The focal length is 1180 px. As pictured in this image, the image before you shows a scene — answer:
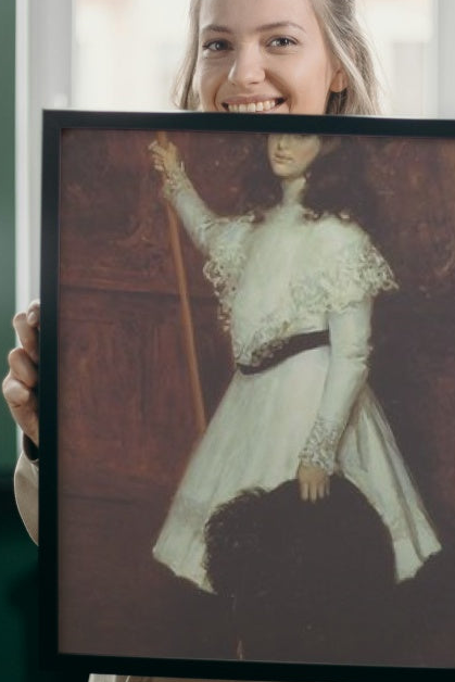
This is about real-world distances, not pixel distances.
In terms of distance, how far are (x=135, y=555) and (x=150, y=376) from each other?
0.51 feet

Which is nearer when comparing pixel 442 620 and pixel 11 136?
pixel 442 620

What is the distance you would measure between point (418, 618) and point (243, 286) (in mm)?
316

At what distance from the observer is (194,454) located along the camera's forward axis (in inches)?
39.1

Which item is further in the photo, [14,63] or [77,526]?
[14,63]

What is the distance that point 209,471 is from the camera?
99cm

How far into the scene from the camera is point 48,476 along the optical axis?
1005 mm

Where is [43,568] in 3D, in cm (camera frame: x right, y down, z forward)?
(-16, 19, 102)

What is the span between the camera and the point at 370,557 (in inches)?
39.2

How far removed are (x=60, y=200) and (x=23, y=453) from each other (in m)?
0.26

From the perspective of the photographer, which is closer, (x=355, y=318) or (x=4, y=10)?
(x=355, y=318)

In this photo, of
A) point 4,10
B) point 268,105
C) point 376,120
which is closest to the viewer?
point 376,120

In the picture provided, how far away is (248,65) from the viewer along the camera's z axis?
1.12 m

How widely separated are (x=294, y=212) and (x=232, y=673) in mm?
390

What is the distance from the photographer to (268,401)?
984 mm

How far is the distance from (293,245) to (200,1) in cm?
38

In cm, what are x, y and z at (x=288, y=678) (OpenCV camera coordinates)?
(5, 28, 99)

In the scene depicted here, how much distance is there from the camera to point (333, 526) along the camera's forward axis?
0.99m

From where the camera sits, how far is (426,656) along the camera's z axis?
38.9 inches

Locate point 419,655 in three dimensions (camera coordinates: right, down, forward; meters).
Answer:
(0.16, 0.26, 0.99)

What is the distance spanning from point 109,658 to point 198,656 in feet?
0.25

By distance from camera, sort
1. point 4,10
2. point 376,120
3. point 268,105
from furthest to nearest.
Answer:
point 4,10 > point 268,105 > point 376,120

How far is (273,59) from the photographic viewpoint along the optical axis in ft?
3.75
